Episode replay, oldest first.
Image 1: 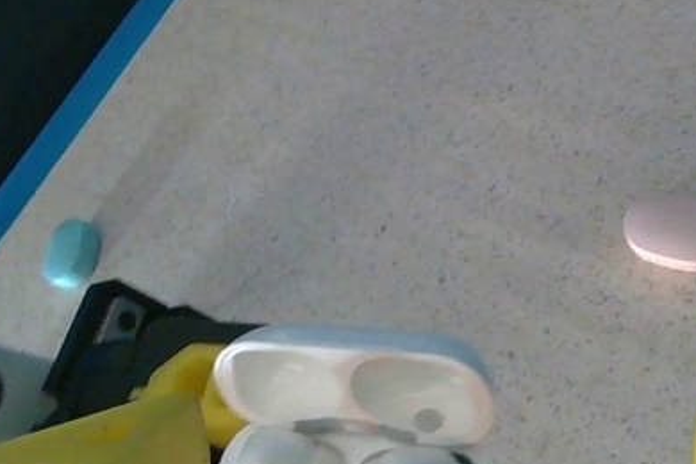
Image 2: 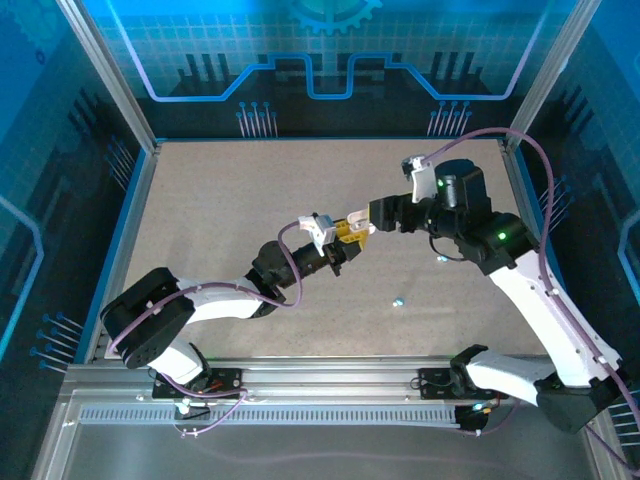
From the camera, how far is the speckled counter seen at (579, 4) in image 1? 21.2 inches
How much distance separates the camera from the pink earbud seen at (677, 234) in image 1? 15.8 inches
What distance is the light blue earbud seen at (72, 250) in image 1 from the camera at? 23.5 inches
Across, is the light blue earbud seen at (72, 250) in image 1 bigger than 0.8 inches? yep
